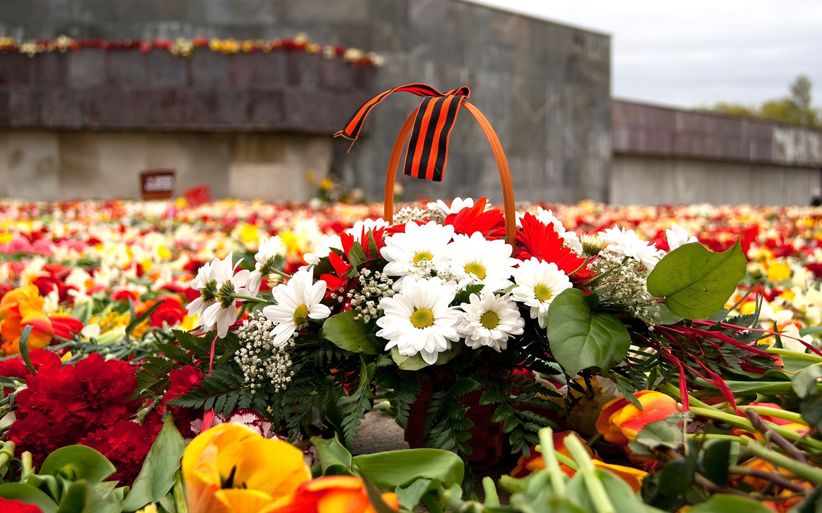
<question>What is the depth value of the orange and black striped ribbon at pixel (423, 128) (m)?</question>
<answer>0.826 m.</answer>
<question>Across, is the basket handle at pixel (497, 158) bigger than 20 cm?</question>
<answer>No.</answer>
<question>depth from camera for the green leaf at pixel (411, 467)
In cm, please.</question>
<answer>73.7 cm.</answer>
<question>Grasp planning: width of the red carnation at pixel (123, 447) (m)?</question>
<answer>0.050 m.</answer>
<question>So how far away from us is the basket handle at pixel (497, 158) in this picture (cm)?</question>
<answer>82.2 cm.</answer>
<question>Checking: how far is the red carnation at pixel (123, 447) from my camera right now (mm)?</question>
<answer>792 mm.</answer>
